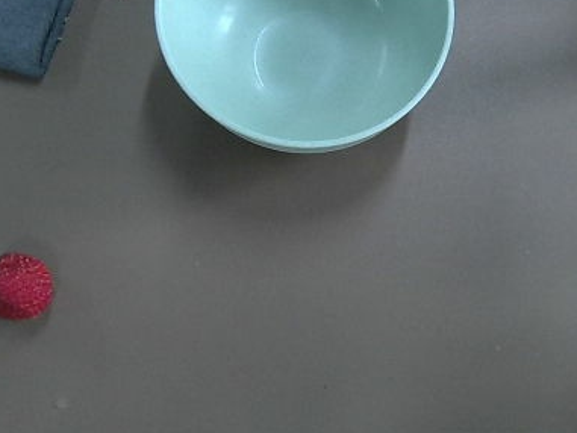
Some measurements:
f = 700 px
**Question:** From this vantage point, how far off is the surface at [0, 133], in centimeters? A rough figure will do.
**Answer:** Close to 37 cm.

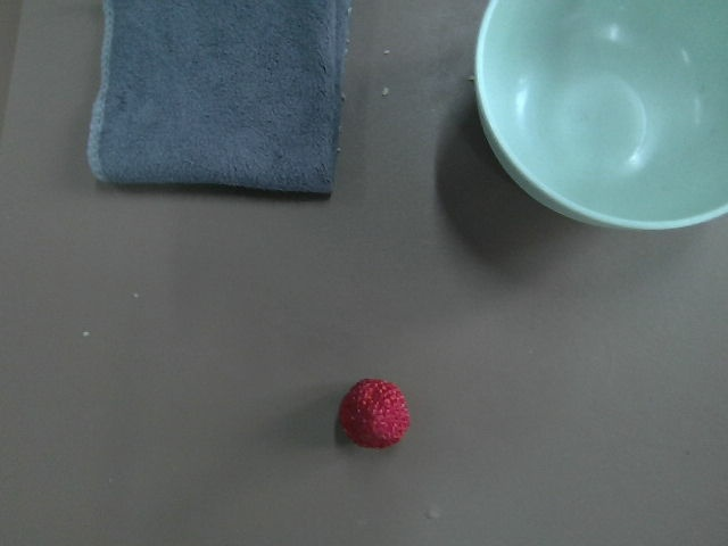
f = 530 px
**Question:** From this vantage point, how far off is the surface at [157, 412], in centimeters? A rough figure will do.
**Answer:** Close to 26 cm.

